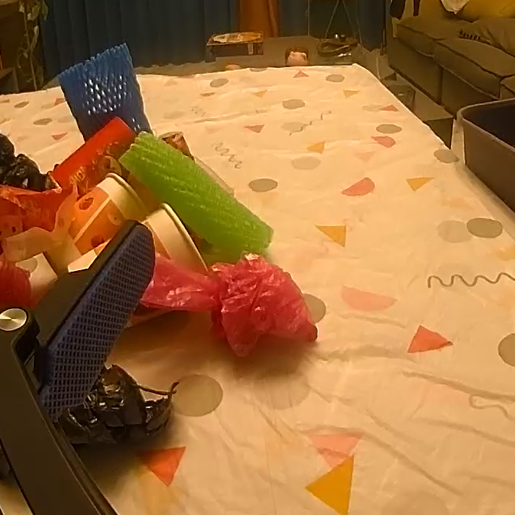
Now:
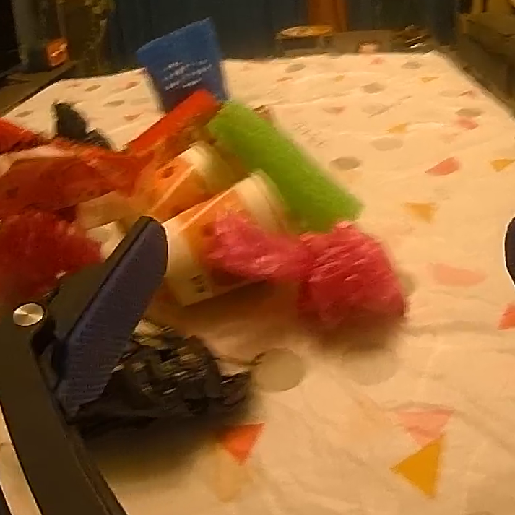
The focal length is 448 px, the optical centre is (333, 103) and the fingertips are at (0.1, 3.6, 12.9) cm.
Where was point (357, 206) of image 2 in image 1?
[266, 234]
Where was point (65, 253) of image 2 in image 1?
out of view
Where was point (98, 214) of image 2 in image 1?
[23, 248]
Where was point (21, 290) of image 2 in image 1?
out of view
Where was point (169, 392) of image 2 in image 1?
[93, 421]
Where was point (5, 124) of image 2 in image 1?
out of view
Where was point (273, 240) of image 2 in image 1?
[185, 272]
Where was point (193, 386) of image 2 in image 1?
[115, 415]
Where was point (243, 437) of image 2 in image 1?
[166, 460]
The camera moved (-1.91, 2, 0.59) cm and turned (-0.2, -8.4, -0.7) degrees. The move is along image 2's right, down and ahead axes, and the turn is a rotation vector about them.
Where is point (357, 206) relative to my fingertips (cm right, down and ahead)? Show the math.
Match in image 1: (266, 234)
Lens distortion: too large to triangulate
Estimated depth ~ 31.9 cm
Right of the camera ~ 1.8 cm
Down from the camera ~ 7.5 cm
Offset = (right, down, depth) - fingertips = (1.8, 7.5, 31.9) - (0.1, 3.6, 12.9) = (1.7, 3.9, 19.0) cm
Between the fingers? no
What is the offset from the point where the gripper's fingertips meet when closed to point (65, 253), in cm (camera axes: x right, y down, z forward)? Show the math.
Match in image 1: out of view, so can't triangulate
Estimated depth ~ 22.8 cm
Right of the camera ~ -16.5 cm
Down from the camera ~ 9.3 cm
Offset = (right, down, depth) - fingertips = (-16.5, 9.3, 22.8) - (0.1, 3.6, 12.9) = (-16.6, 5.7, 9.9) cm
Between the fingers? no
